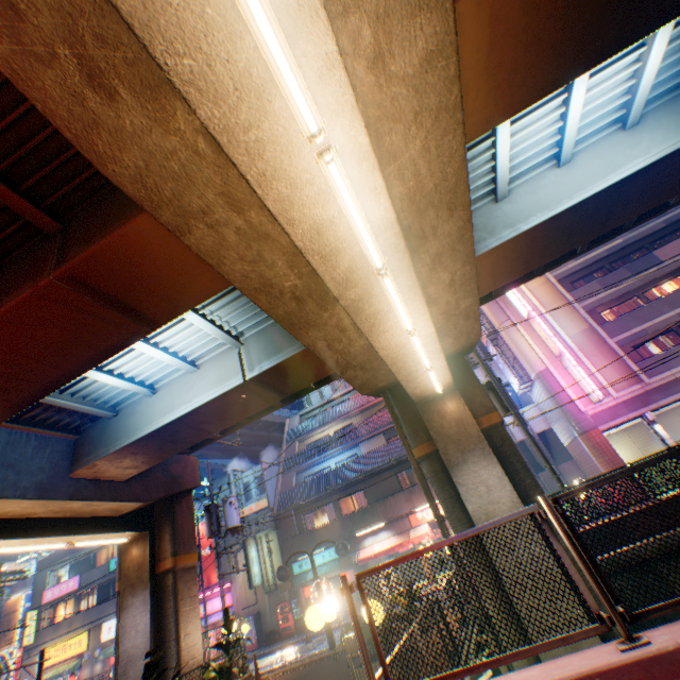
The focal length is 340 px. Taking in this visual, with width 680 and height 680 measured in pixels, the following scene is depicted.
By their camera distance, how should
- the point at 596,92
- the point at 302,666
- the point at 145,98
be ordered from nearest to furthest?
the point at 145,98
the point at 596,92
the point at 302,666

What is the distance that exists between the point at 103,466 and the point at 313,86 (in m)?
13.4

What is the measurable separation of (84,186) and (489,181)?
9.31 meters

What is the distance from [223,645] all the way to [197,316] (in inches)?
478

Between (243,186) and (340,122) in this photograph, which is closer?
(340,122)

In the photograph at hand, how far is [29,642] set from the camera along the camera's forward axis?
29984mm

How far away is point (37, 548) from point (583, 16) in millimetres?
19853

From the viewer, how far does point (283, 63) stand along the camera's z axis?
10.2 feet

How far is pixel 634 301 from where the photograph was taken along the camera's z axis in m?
24.4

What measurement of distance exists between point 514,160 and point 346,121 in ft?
23.1

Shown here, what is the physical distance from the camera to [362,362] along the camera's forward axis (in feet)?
32.4

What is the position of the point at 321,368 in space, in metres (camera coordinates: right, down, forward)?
(-0.61, 0.92, 11.07)

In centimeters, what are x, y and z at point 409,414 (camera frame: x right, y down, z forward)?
(259, 278, 1263)

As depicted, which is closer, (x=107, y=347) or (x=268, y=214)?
(x=268, y=214)

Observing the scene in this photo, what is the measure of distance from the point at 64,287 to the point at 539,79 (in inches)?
347

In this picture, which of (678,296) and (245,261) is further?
(678,296)

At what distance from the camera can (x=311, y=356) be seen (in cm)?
1031

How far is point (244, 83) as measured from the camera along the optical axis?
3232mm

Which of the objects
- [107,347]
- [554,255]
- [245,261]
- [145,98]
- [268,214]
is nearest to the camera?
[145,98]

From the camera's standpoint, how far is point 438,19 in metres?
3.84

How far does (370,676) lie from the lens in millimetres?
3629

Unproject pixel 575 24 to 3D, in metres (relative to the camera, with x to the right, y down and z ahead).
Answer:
(3.57, -4.78, 5.16)

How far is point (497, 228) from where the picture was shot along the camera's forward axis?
9.05 m
